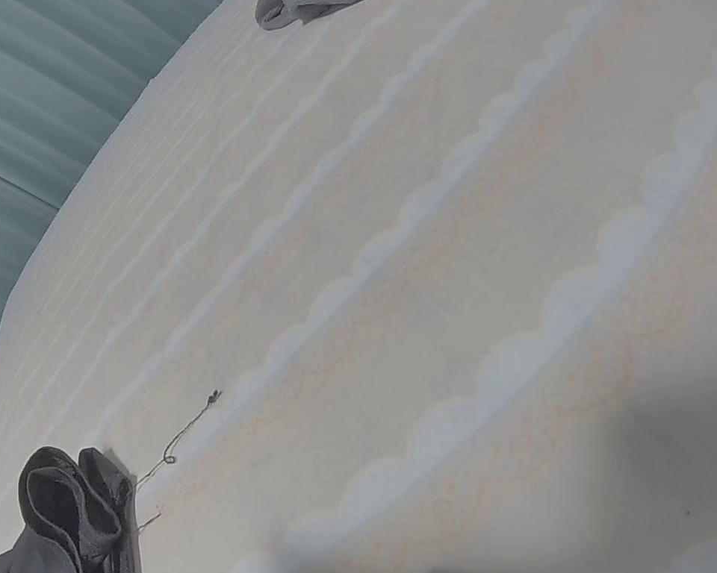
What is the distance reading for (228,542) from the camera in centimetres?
12.3

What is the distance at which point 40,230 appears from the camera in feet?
3.99

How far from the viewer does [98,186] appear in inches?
26.47

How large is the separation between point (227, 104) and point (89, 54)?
1.18m

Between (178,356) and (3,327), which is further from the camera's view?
(3,327)

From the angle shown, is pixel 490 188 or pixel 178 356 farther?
pixel 178 356

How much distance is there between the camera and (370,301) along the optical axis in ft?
0.52

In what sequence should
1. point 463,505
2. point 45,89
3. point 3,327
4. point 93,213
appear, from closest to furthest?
point 463,505
point 93,213
point 3,327
point 45,89

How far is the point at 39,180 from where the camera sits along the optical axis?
1.14 metres

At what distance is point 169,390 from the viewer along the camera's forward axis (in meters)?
0.20

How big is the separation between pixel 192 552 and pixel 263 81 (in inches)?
15.35

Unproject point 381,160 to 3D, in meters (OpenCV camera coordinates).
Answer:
(0.013, -0.063, 0.203)

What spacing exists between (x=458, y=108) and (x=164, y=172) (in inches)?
13.30

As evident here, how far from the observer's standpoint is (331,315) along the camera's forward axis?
16.4cm

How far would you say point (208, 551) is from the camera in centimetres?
12.4

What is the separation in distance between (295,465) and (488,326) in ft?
0.27

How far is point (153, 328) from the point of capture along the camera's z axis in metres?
0.24

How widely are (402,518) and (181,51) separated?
1.17m

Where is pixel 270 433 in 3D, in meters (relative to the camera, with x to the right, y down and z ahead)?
(-0.033, 0.058, 0.145)

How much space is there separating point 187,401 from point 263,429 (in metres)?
0.06

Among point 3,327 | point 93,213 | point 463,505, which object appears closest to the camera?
point 463,505

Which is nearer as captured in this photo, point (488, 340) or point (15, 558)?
point (488, 340)

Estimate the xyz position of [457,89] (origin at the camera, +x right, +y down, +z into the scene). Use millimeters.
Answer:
(53, -99, 201)
